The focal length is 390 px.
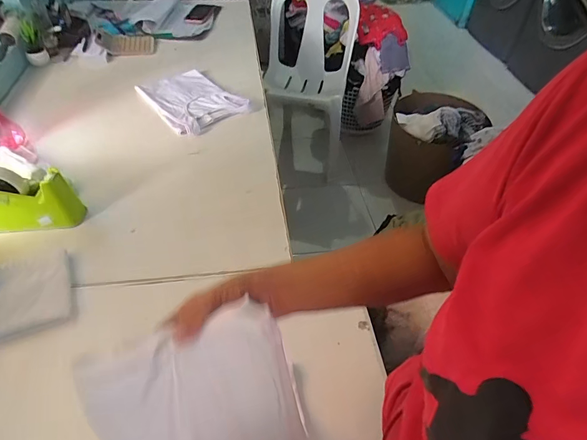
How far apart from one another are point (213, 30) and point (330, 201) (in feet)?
2.79

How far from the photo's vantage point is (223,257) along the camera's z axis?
2.854 feet

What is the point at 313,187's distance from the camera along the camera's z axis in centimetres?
174.5

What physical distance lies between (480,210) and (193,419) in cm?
30.6

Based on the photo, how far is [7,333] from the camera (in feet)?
1.90

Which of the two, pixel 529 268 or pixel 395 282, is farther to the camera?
pixel 395 282

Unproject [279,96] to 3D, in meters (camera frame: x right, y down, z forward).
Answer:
(-0.060, -0.522, 1.650)

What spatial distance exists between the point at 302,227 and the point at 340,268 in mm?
1327

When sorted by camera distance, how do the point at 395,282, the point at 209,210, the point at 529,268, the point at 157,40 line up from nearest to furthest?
the point at 529,268 < the point at 395,282 < the point at 209,210 < the point at 157,40

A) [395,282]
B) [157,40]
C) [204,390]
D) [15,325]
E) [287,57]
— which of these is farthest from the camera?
[287,57]

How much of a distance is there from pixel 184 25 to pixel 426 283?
131.0cm

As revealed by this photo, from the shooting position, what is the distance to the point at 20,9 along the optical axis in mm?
1274

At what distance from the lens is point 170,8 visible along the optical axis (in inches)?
55.14

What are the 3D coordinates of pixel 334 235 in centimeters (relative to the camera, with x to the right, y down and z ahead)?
(18.4, 7.0, 177.8)

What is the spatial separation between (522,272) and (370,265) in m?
0.17

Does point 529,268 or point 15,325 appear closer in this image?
point 529,268

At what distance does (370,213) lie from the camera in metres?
1.77

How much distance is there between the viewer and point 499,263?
25.2cm

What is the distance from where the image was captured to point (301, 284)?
1.286ft

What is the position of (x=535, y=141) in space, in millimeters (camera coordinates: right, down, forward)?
(151, -49, 245)

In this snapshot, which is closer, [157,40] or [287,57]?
[157,40]

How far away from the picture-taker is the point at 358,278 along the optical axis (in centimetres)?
39.8

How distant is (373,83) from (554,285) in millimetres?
1680
